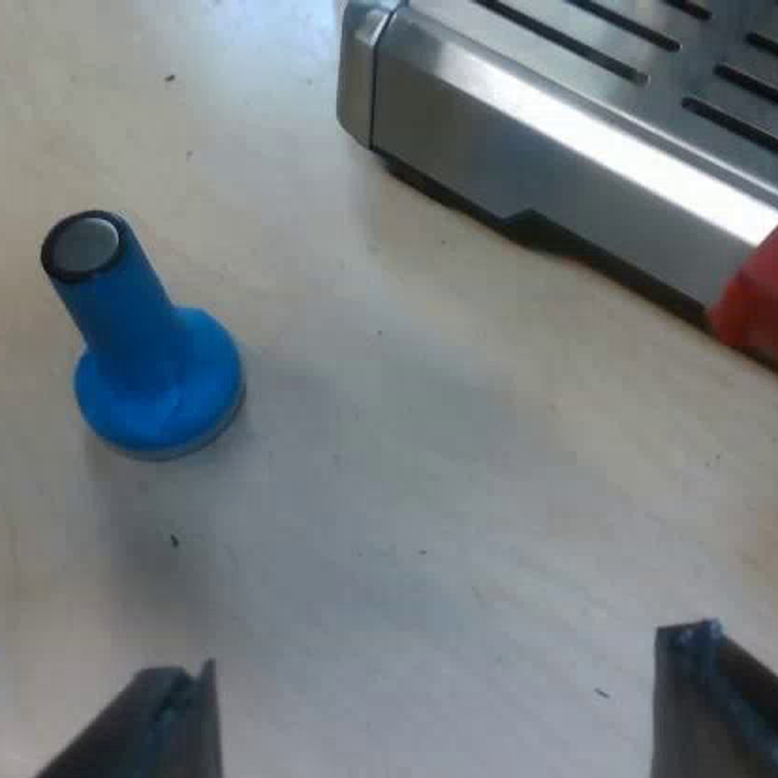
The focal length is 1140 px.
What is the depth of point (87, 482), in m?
0.350
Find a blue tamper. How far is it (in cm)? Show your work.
Location: (145, 357)
Endpoints: (116, 214), (178, 454)
Span in the image = sqrt((178 - 116)^2 + (454 - 214)^2) = 248 px
True span: about 7.4 cm
Depth = focal length * true span / span in the image = 1140 * 7.4 / 248 = 34.0 cm
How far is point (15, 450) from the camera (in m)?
0.359
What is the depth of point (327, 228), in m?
0.389
